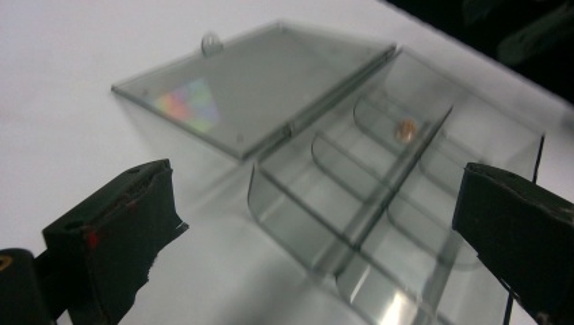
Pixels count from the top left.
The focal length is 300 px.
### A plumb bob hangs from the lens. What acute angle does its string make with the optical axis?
approximately 40 deg

